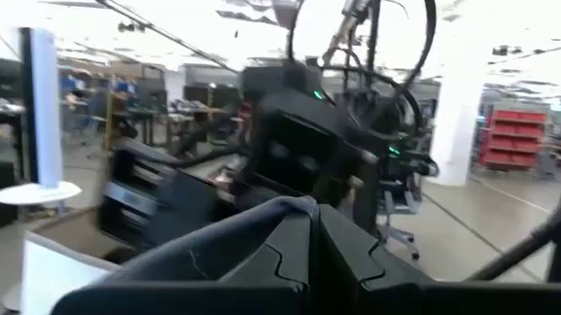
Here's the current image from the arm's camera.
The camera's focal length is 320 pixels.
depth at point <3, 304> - 181.2 cm.
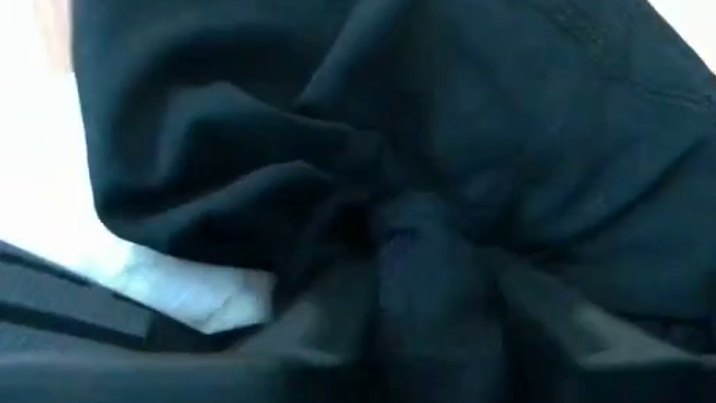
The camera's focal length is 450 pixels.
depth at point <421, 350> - 8.5 cm.
